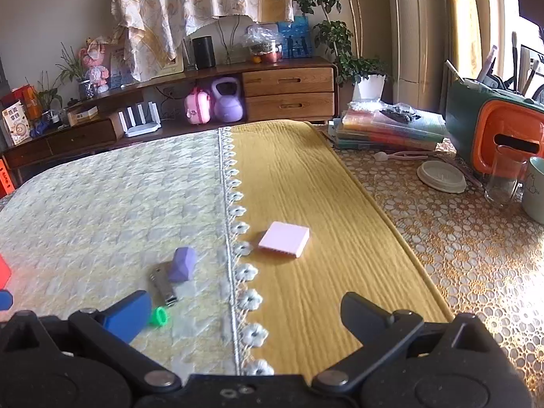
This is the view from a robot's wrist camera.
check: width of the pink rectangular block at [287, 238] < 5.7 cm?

yep

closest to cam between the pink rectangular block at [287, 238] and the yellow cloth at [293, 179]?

Looks like the pink rectangular block.

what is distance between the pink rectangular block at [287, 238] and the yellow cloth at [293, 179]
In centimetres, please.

Somewhere around 14.0 cm.

